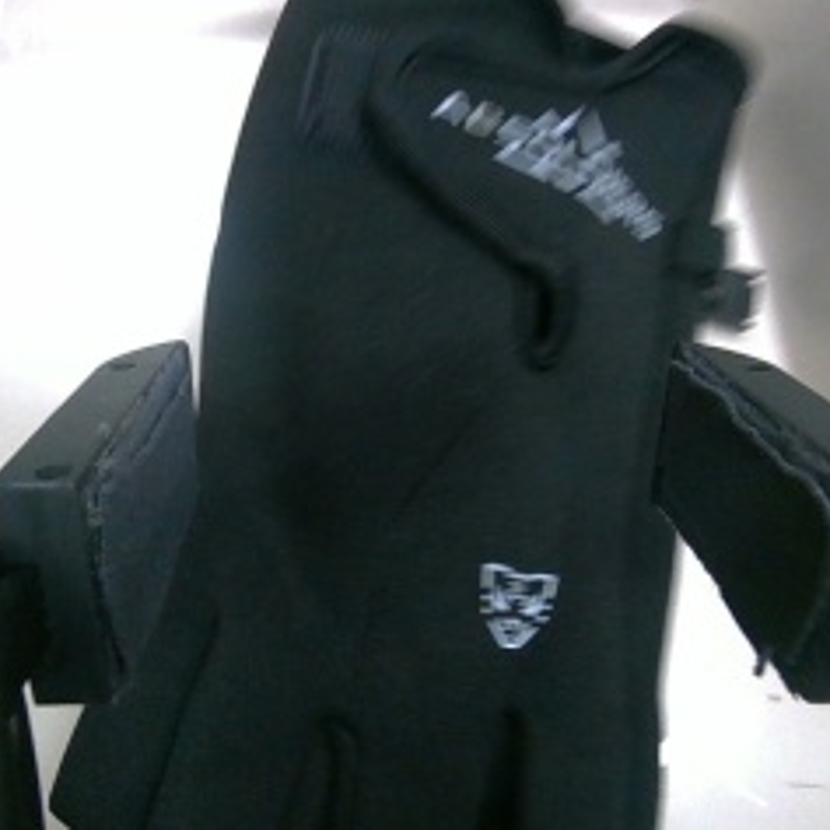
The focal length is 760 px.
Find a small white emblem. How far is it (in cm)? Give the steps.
Location: (530, 597)
Opposite edges: (481, 602), (546, 615)
Size in the image = √((546 − 481)² + (615 − 602)²) = 66 px
Physical size ≈ 1.3 cm
Distance from the camera = focal length × physical size / size in the image = 760 × 1.3 / 66 = 15.0 cm
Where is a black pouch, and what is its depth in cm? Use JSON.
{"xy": [478, 327], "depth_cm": 16.1}
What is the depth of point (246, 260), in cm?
15.7
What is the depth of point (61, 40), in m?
0.163
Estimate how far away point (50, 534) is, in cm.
7.1
